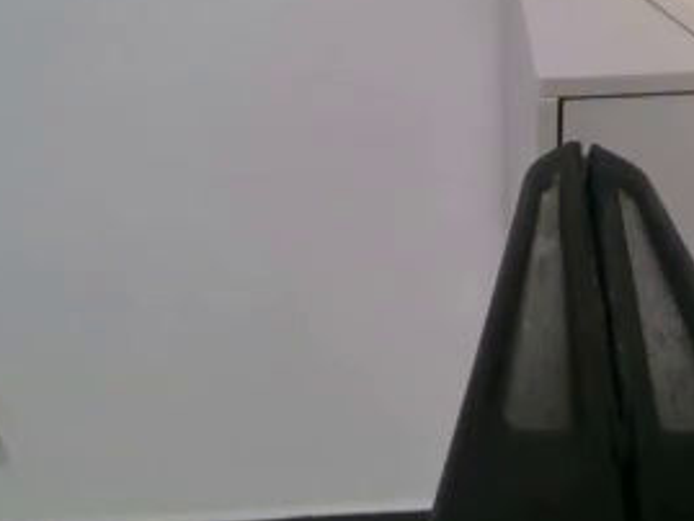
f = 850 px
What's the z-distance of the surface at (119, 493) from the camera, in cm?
approximately 84.0 cm
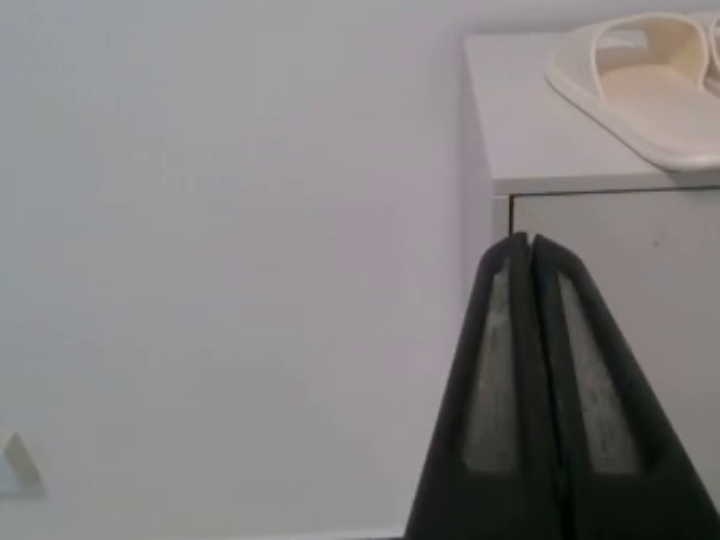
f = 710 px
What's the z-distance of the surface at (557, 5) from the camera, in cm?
approximately 49.2 cm
